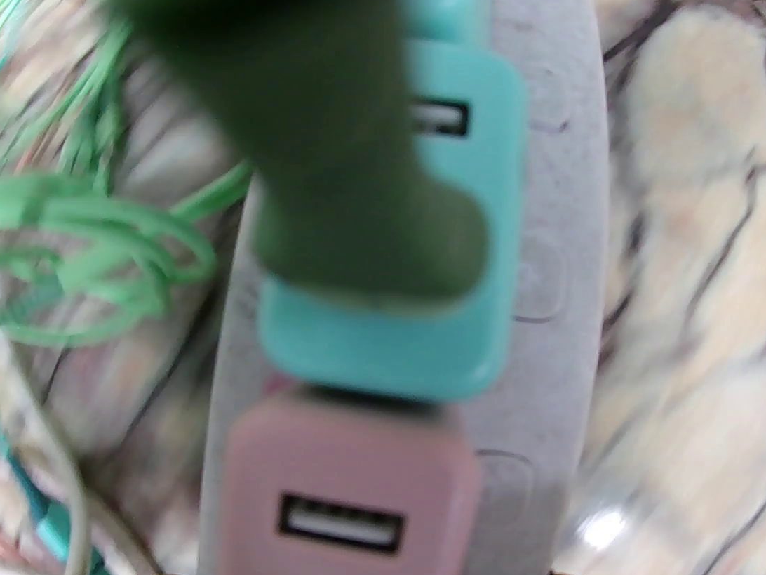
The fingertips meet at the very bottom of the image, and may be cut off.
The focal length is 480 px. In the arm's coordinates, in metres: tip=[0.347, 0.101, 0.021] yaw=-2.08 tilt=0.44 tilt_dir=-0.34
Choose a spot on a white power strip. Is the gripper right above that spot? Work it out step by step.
White power strip: at (567, 229)
Spot straight below the gripper: (380, 547)
Gap right in the picture ≈ 0.035 m
Gap up in the picture ≈ 0.064 m
Picture right, in the arm's axes = (cos(yaw), sin(yaw)) = (cos(-2.08), sin(-2.08)) = (-0.487, -0.873)
Picture up, in the arm's axes = (-sin(yaw), cos(yaw)) = (0.873, -0.487)
Move = gap right × picture right + gap up × picture up = 0.035 × (-0.487, -0.873) + 0.064 × (0.873, -0.487) = (0.039, -0.062) m
Goal = tip + move = (0.347, 0.101) + (0.039, -0.062) = (0.386, 0.039) m
Length of the move = √(0.039² + (-0.062)²) = 0.073 m
Lined up (within 0.02 m)? 0.073 ≥ 0.02, so no
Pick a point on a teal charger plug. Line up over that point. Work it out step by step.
Teal charger plug: at (456, 343)
Spot straight below the gripper: (380, 547)
Gap right in the picture ≈ 0.012 m
Gap up in the picture ≈ 0.046 m
Picture right, in the arm's axes = (cos(yaw), sin(yaw)) = (cos(-2.08), sin(-2.08)) = (-0.487, -0.873)
Picture up, in the arm's axes = (-sin(yaw), cos(yaw)) = (0.873, -0.487)
Move = gap right × picture right + gap up × picture up = 0.012 × (-0.487, -0.873) + 0.046 × (0.873, -0.487) = (0.034, -0.033) m
Goal = tip + move = (0.347, 0.101) + (0.034, -0.033) = (0.381, 0.068) m
Length of the move = √(0.034² + (-0.033)²) = 0.047 m
Lined up already (within 0.02 m)? 0.047 ≥ 0.02, so no
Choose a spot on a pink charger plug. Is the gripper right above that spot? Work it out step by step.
Pink charger plug: at (342, 484)
Spot straight below the gripper: (380, 547)
Gap right in the picture ≈ -0.003 m
Gap up in the picture ≈ 0.028 m
Picture right, in the arm's axes = (cos(yaw), sin(yaw)) = (cos(-2.08), sin(-2.08)) = (-0.487, -0.873)
Picture up, in the arm's axes = (-sin(yaw), cos(yaw)) = (0.873, -0.487)
Move = gap right × picture right + gap up × picture up = -0.003 × (-0.487, -0.873) + 0.028 × (0.873, -0.487) = (0.026, -0.011) m
Goal = tip + move = (0.347, 0.101) + (0.026, -0.011) = (0.373, 0.090) m
Length of the move = √(0.026² + (-0.011)²) = 0.028 m
Lined up (within 0.02 m)? 0.028 ≥ 0.02, so no
